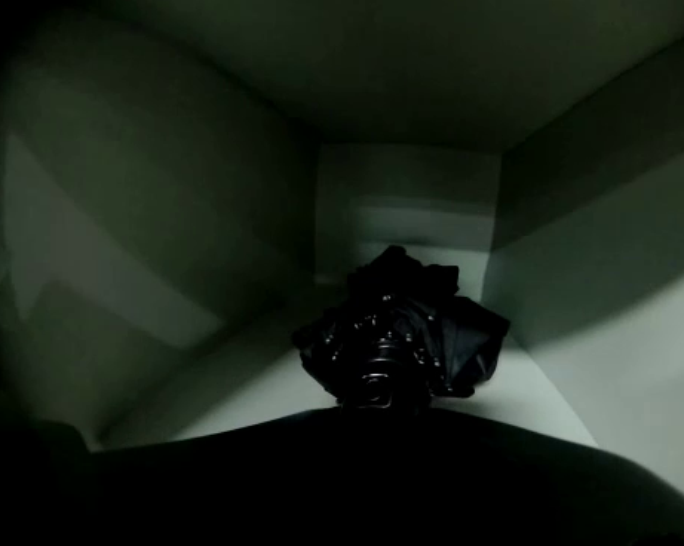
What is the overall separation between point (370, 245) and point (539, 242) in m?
0.24

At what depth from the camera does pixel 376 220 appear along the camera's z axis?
1.176 ft

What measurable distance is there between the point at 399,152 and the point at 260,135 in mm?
212

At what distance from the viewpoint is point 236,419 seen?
0.11m

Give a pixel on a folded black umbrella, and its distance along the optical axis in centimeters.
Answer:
(396, 327), 11.7 centimeters

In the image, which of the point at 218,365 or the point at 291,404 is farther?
the point at 218,365

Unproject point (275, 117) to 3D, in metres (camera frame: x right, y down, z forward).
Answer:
(-0.079, -0.173, 0.231)

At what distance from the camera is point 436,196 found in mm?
324

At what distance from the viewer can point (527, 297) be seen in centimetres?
18.4

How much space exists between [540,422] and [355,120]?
0.36 meters

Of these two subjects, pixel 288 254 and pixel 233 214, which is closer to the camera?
pixel 233 214

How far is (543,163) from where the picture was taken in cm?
16.7

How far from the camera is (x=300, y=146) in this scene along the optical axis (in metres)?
0.30

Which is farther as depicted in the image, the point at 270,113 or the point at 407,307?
the point at 270,113

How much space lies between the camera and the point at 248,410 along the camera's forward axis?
121 mm

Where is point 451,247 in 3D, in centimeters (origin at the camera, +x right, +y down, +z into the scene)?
(17.2, -4.5, 32.9)

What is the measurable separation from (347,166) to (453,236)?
20.3 cm

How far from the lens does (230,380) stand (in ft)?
0.49
